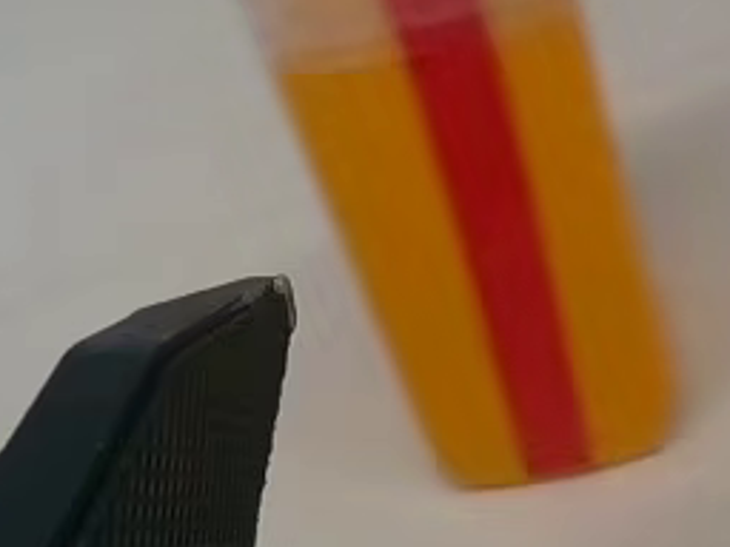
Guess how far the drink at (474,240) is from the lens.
approximately 0.157 meters
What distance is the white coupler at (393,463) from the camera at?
white coupler not visible
